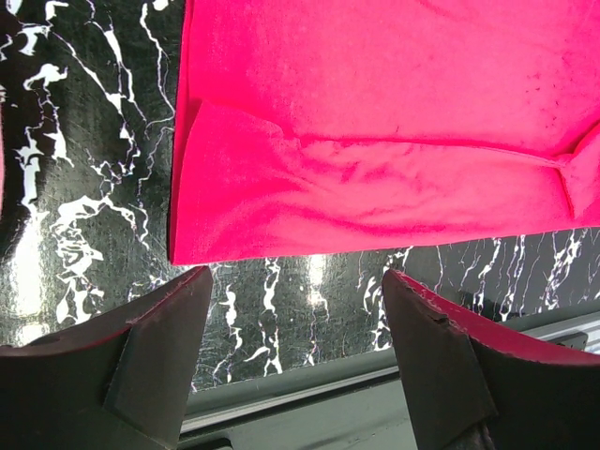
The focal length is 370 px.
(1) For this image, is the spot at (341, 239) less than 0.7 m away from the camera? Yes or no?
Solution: yes
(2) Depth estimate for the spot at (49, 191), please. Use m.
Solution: Somewhere near 0.22 m.
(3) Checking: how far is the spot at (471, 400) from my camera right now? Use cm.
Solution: 7 cm from the camera.
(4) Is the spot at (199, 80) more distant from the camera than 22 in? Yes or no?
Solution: no
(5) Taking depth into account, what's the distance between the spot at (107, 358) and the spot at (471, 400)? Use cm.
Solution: 7 cm
